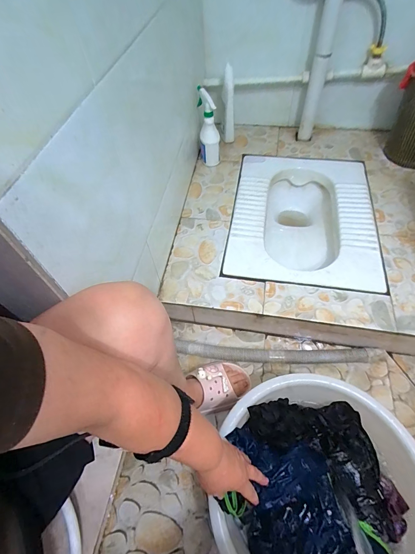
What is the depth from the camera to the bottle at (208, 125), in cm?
96.2
